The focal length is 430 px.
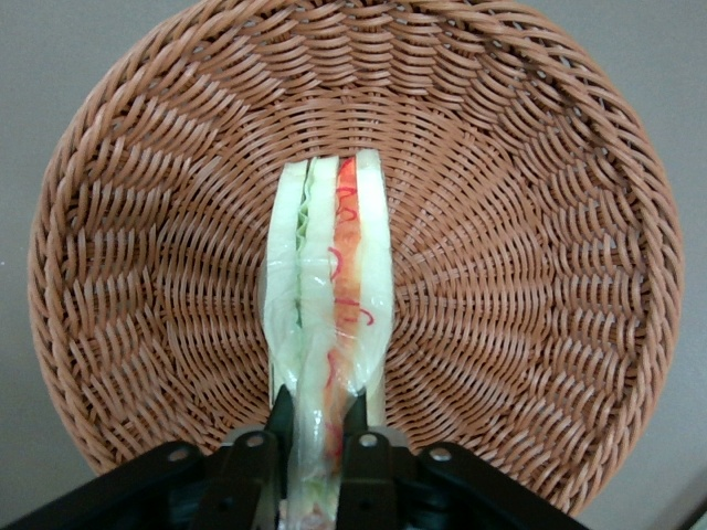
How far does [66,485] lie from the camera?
0.27m

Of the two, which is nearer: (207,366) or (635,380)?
(635,380)

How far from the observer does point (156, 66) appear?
0.568 feet

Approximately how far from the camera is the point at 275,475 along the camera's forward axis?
11.4 centimetres

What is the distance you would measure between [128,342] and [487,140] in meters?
0.21

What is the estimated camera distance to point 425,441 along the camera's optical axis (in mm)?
251

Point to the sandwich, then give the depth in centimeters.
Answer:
(329, 286), 16.3 centimeters

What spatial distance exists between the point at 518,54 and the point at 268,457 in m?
0.18

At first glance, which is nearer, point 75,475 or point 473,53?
point 473,53

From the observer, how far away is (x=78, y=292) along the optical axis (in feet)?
0.66

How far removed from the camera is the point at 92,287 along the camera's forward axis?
0.21m

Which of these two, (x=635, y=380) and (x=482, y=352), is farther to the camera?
(x=482, y=352)

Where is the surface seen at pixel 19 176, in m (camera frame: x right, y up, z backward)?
(-0.186, 0.052, -0.235)

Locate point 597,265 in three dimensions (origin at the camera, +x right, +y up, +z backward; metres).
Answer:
(0.119, 0.003, -0.210)

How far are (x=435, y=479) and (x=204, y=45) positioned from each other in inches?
7.13

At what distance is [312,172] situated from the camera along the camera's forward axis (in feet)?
0.63

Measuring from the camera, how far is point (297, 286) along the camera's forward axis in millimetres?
165

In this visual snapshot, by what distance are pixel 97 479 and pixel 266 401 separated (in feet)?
0.48
